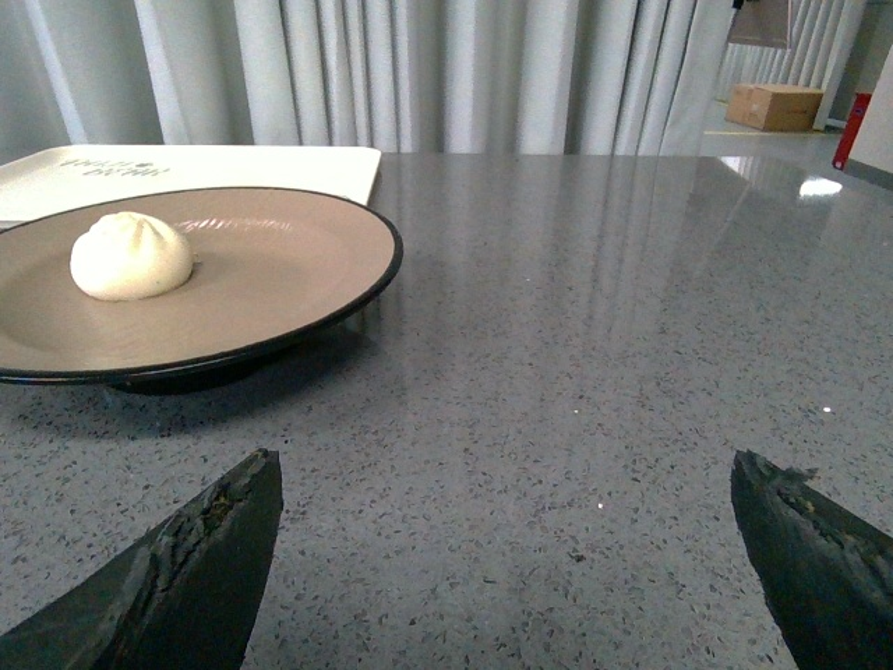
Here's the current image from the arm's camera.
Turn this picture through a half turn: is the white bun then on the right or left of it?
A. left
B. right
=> B
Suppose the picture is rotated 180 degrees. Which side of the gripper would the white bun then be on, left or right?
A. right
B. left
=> A
